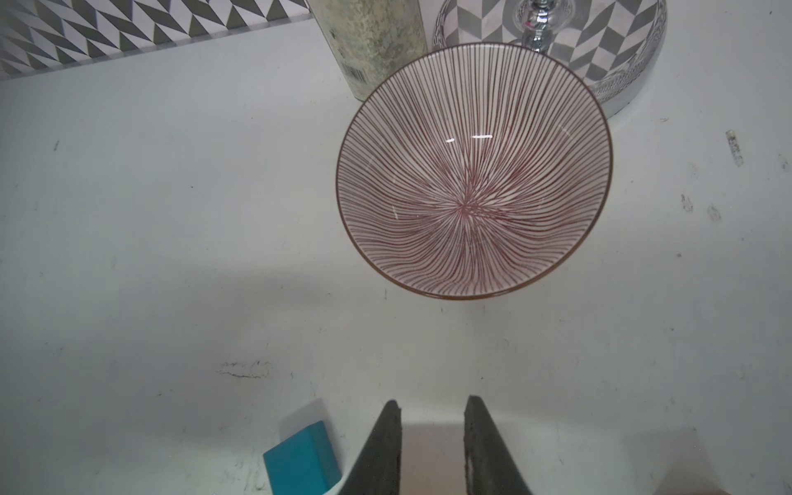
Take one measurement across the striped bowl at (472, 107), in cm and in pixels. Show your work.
Physical span ~ 12.1 cm
Edges: (337, 170), (612, 170)
Apparent span = 612 - 337 = 275 px
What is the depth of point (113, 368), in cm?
19.0
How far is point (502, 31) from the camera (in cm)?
17.7
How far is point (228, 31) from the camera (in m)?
0.28
